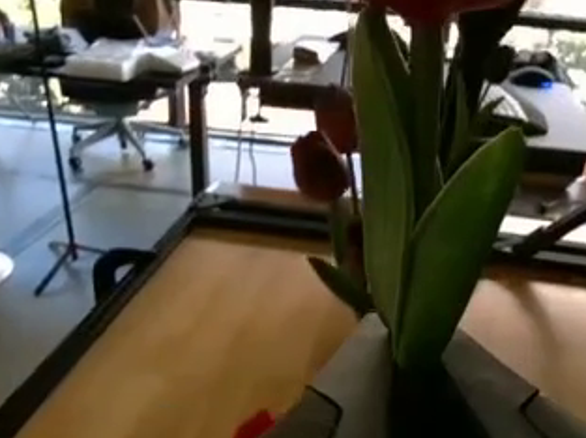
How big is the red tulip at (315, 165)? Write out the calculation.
Actual span ≈ 4.0 cm
Edge pixels: (301, 137), (332, 198)
Span in the image = √((332 − 301)² + (198 − 137)²) = 68 px
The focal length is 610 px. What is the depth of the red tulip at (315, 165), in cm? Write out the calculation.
Distance = focal length × actual span / span in the image = 610 × 4.0 / 68 = 35.9 cm
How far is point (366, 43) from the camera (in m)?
0.10
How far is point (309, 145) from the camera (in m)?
0.35
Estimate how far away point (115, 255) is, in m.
0.80
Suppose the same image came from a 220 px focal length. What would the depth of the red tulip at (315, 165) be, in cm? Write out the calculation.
Distance = focal length × actual span / span in the image = 220 × 4.0 / 68 = 12.9 cm
